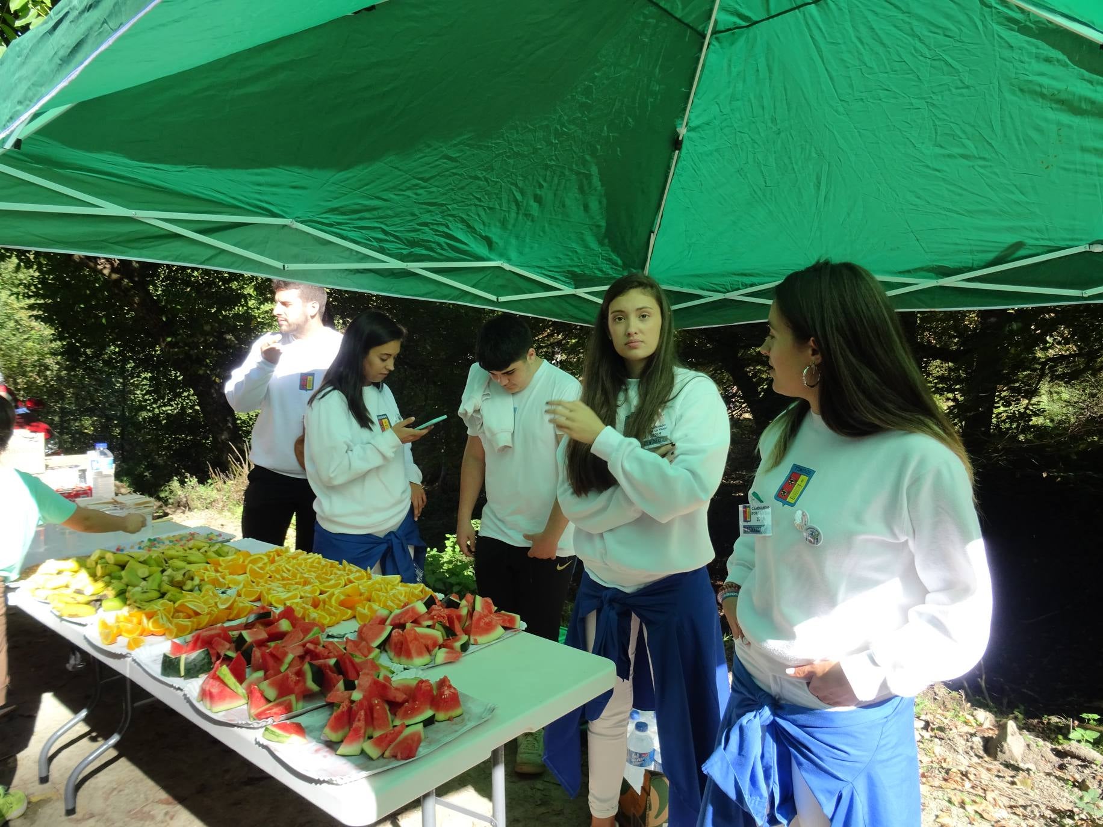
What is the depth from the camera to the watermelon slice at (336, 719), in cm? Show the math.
Opposite edges: (349, 701), (329, 741)
True span across the view: about 10.2 cm
Span in the image = sqrt((349 - 329)^2 + (741 - 701)^2) = 45 px
Focal length: about 690 px
Depth = focal length * true span / span in the image = 690 * 10.2 / 45 = 156.4 cm
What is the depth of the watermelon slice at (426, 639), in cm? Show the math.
Opposite edges: (404, 632), (443, 641)
True span across the view: about 11.7 cm
Span in the image = sqrt((443 - 404)^2 + (641 - 632)^2) = 40 px
Depth = focal length * true span / span in the image = 690 * 11.7 / 40 = 201.8 cm
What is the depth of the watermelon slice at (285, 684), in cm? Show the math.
Opposite edges: (257, 686), (305, 683)
True span across the view: about 11.9 cm
Span in the image = sqrt((305 - 257)^2 + (686 - 683)^2) = 48 px
Depth = focal length * true span / span in the image = 690 * 11.9 / 48 = 171.1 cm
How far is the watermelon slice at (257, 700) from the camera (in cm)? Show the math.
Opposite edges: (256, 684), (257, 720)
True span across the view: about 8.6 cm
Span in the image = sqrt((257 - 256)^2 + (720 - 684)^2) = 36 px
Depth = focal length * true span / span in the image = 690 * 8.6 / 36 = 164.8 cm
